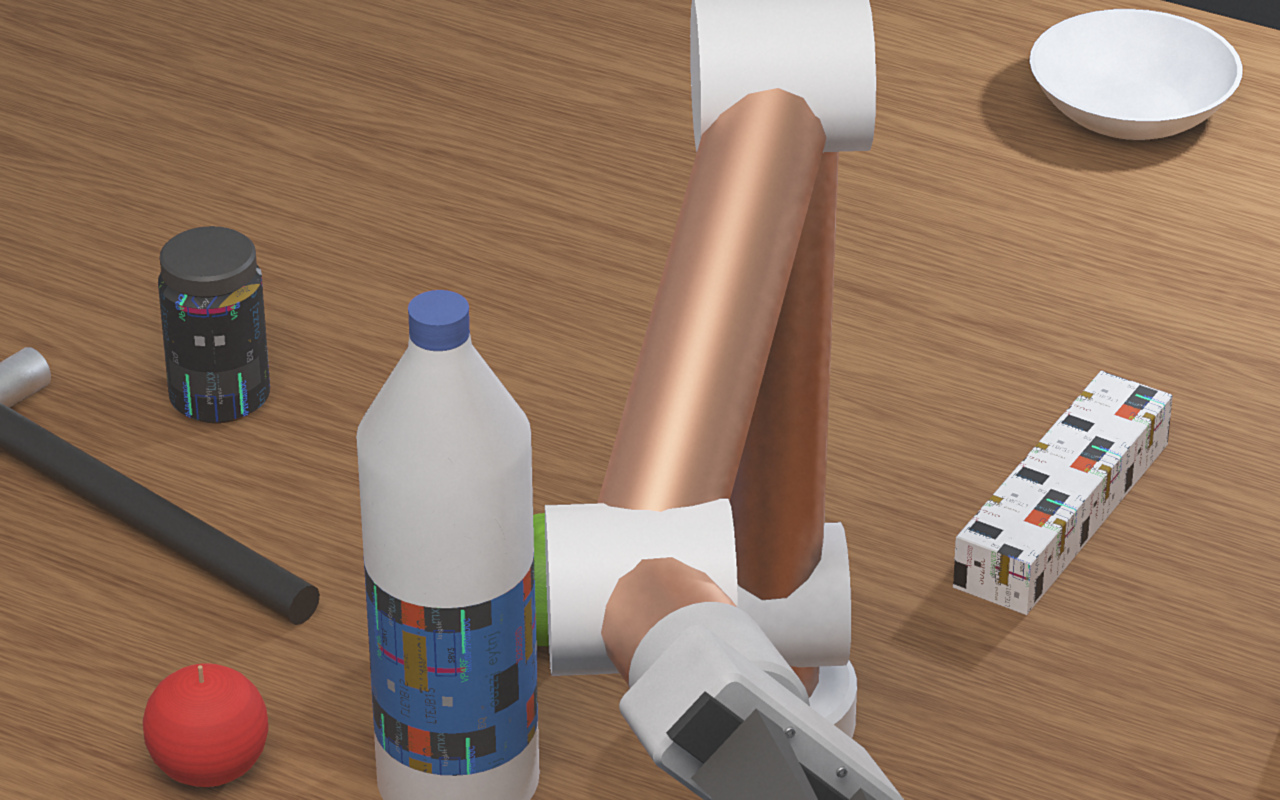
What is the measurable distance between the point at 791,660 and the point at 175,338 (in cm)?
47.6

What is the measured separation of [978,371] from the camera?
235.0 centimetres

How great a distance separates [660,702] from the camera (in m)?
1.551

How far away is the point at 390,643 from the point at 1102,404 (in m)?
0.519

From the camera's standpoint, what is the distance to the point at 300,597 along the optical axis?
2144mm

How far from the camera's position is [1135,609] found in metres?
2.166

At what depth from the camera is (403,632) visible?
1.945m

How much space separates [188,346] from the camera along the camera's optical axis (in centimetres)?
227.0

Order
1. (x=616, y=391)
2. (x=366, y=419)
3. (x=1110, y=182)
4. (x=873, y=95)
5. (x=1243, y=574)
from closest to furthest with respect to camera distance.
(x=873, y=95) → (x=366, y=419) → (x=1243, y=574) → (x=616, y=391) → (x=1110, y=182)

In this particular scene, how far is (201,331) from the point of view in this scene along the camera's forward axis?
226.1 cm

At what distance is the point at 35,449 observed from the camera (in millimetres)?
2253

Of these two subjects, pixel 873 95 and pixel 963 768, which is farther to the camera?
pixel 963 768

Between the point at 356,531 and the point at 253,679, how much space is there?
0.462 ft

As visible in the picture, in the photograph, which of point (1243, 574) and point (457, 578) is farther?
point (1243, 574)

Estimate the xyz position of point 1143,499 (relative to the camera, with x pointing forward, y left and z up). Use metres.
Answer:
(2.247, -0.298, -0.059)

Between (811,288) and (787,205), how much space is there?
0.364 feet

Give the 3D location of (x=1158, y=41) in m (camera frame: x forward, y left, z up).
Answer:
(2.618, -0.358, 0.247)
